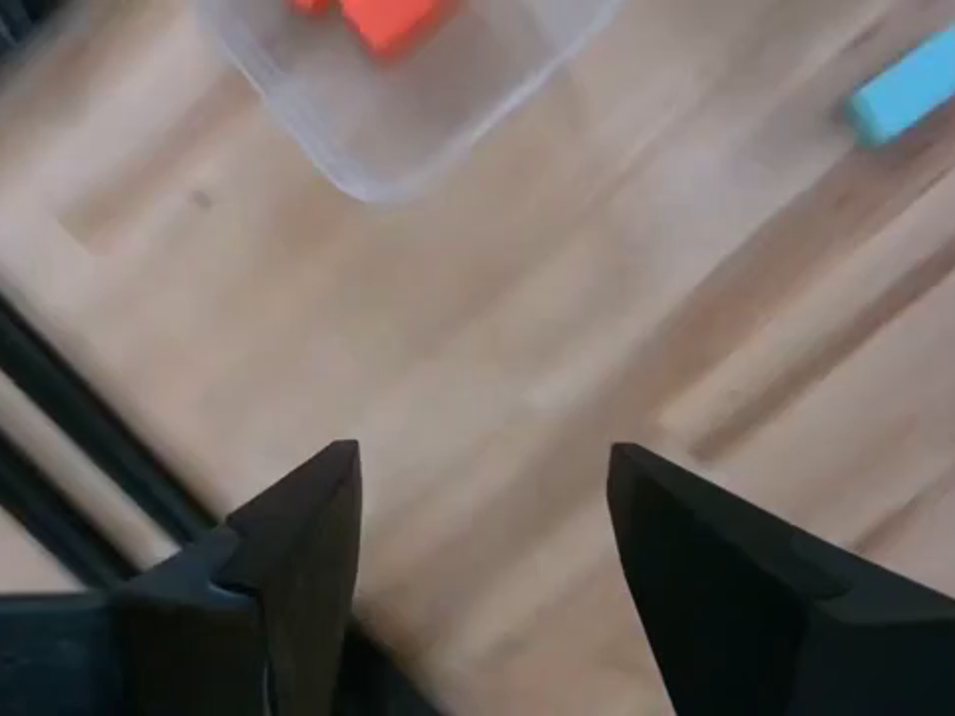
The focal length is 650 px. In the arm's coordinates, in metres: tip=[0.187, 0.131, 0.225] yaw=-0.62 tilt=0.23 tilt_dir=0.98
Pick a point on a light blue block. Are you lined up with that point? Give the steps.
Light blue block: pixel (938, 70)
Going straight down, the gripper lands at: (467, 345)
Gap right in the image ≈ 0.231 m
Gap up in the image ≈ 0.136 m
Image right, in the arm's axes = (cos(yaw), sin(yaw)) = (cos(-0.62), sin(-0.62)) = (0.814, -0.581)
Image up, in the arm's axes = (-sin(yaw), cos(yaw)) = (0.581, 0.814)
Move = gap right · image right + gap up · image up = 0.231 · (0.814, -0.581) + 0.136 · (0.581, 0.814) = (0.267, -0.024) m
Target = tip + move = (0.187, 0.131) + (0.267, -0.024) = (0.454, 0.107) m
Distance to move = √(0.267² + (-0.024)²) = 0.268 m
Lined up (within 0.02 m)? 0.268 ≥ 0.02, so no
